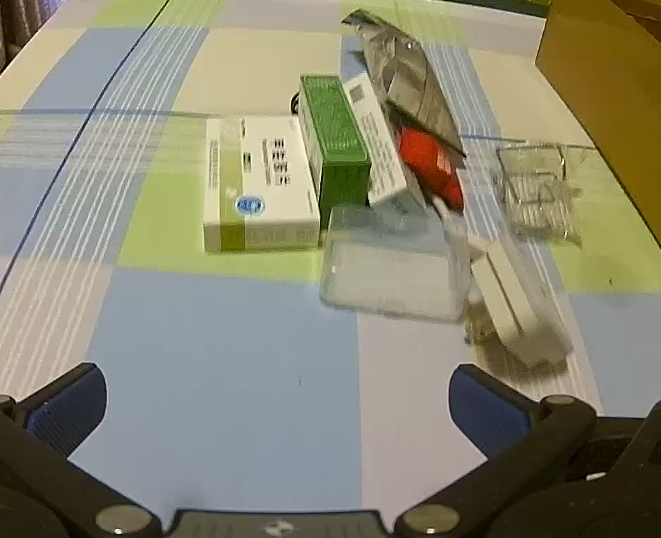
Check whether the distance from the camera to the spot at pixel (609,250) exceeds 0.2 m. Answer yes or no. Yes
